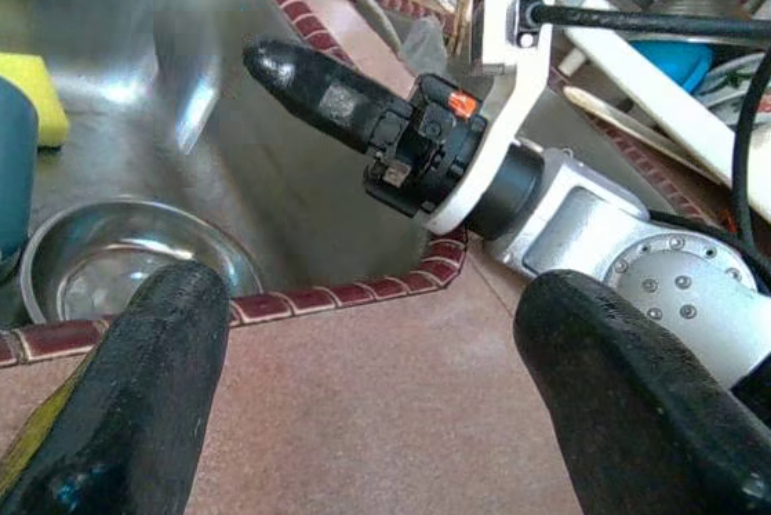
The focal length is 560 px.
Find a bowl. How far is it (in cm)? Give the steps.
Pixel: (91, 254)
Edge pixels: (21, 271), (234, 239)
Span in the image = √((234 - 21)² + (271 - 239)²) = 215 px
True span ≈ 13.2 cm
Distance from the camera = focal length · true span / span in the image = 560 · 13.2 / 215 = 34.4 cm
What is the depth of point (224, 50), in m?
0.41
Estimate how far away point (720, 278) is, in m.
0.22
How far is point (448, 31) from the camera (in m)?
0.63
